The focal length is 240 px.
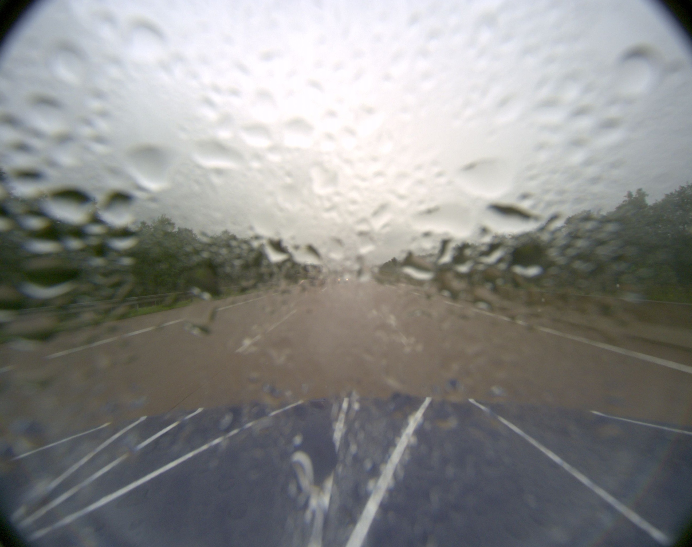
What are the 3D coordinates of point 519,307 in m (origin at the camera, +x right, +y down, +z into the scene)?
(6.02, 1.10, 8.48)

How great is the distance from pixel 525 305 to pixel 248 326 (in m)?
9.45

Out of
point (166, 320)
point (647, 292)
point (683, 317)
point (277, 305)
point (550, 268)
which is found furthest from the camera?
point (550, 268)

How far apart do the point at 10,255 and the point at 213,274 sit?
88.4 feet

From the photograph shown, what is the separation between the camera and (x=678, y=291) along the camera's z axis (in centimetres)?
493

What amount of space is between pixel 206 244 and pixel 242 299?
4257 cm

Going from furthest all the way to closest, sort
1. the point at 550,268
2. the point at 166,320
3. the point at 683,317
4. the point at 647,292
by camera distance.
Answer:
the point at 550,268 → the point at 166,320 → the point at 647,292 → the point at 683,317

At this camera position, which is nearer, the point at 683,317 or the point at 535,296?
the point at 683,317

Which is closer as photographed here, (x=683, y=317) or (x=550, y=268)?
(x=683, y=317)

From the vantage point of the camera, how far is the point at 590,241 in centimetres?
5244

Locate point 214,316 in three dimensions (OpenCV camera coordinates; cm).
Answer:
(-575, 173, 1052)

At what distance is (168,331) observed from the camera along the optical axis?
7.95 metres

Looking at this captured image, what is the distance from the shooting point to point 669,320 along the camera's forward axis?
461 centimetres

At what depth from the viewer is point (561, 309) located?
6901mm

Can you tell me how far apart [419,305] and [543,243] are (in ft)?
231

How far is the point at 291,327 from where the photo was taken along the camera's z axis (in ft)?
25.6

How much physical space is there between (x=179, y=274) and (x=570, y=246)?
78.5m

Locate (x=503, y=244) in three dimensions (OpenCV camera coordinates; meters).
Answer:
(46.69, -9.50, 72.76)

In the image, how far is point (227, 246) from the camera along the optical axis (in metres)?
50.8

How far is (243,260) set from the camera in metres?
58.0

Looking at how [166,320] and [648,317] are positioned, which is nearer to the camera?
[648,317]

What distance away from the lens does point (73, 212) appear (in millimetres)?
31897

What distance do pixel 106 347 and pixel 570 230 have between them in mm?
76265
